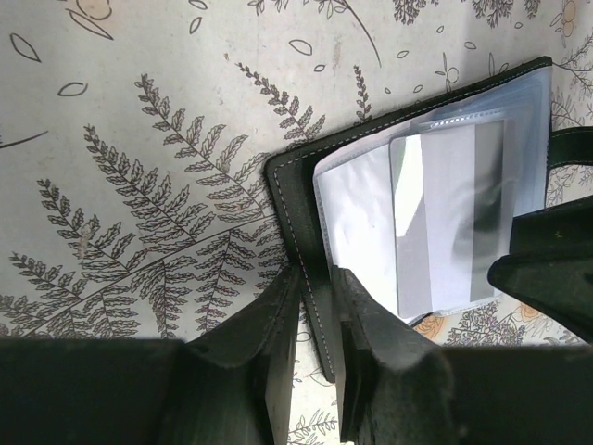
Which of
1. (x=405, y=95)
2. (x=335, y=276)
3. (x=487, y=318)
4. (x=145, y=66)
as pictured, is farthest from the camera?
(x=487, y=318)

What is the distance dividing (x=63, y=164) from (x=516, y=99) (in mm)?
177

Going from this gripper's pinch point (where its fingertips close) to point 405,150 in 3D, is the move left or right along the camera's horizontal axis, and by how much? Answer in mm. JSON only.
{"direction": "right", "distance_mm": 35}

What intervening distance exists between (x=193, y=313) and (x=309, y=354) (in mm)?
57

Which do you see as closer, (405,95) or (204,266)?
(204,266)

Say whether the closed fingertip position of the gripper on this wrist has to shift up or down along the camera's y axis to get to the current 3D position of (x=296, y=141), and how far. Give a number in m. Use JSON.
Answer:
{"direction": "up", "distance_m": 0.048}

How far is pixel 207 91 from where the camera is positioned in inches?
4.71

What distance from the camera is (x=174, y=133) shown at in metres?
0.119

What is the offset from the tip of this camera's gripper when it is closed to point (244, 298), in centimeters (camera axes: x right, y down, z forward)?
(-2.6, 0.7, -0.4)

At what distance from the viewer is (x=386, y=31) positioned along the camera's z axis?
14.3cm

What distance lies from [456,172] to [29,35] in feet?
0.495

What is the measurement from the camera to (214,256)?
0.135 m

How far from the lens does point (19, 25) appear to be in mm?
96

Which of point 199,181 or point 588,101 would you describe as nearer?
point 199,181

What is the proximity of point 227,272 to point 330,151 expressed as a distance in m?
0.055

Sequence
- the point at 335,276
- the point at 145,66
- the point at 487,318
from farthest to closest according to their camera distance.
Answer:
the point at 487,318, the point at 335,276, the point at 145,66

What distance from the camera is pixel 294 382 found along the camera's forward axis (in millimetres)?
169

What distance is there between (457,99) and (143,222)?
0.429 ft

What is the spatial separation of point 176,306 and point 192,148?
5.2 cm

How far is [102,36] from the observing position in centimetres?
10.4

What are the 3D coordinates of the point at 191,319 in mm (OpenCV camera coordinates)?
(-36, 33, 137)

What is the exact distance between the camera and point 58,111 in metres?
0.104

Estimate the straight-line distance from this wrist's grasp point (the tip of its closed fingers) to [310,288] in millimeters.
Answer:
7

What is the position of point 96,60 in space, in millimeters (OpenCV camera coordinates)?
(-51, -41, 105)

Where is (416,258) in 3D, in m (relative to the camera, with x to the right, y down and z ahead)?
(0.053, 0.016, 0.174)

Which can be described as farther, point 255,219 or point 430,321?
point 430,321

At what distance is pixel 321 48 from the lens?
13.3 cm
